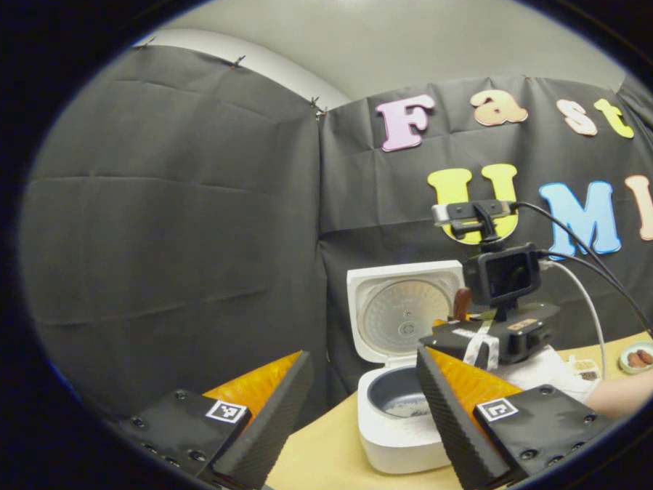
**Question:** how far is it the spot at pixel (497, 183) to the spot at pixel (510, 242)
In centimeters, please. Use a full sentence.
**Answer:** The real-world distance between the spot at pixel (497, 183) and the spot at pixel (510, 242) is approximately 25.8 centimeters.

**Question:** If you measured from the camera, would the spot at pixel (410, 162) or the spot at pixel (534, 184) be closer? Use a full sentence.
**Answer:** Of the spot at pixel (410, 162) and the spot at pixel (534, 184), the shallower in depth is the spot at pixel (534, 184).

**Question:** quick q: the spot at pixel (347, 222) farther from cam than the spot at pixel (497, 183)? Return a boolean.
**Answer:** true

**Question:** How far back from the lens is the spot at pixel (269, 260) in centimeters? Use a full sentence.
**Answer:** In camera coordinates, the spot at pixel (269, 260) has a depth of 85.3 centimeters.

**Question:** How far away does the spot at pixel (510, 242) sit from the point where this was shot in centimeters? Use a full sentence.
**Answer:** The spot at pixel (510, 242) sits 64.5 centimeters from the camera.

**Question:** Length of the straight line joining the spot at pixel (347, 222) and the spot at pixel (410, 162) in centimeters? Use a full sentence.
**Answer:** The real-world distance between the spot at pixel (347, 222) and the spot at pixel (410, 162) is approximately 41.3 centimeters.

**Question:** What depth does the camera see the spot at pixel (353, 78) at in centimeters? Use a full sentence.
**Answer:** The depth of the spot at pixel (353, 78) is 222.0 centimeters.

**Question:** How distant is the spot at pixel (269, 260) from the spot at pixel (353, 78) in centimeters? Use a full sentence.
**Answer:** The spot at pixel (353, 78) and the spot at pixel (269, 260) are 285.1 centimeters apart.

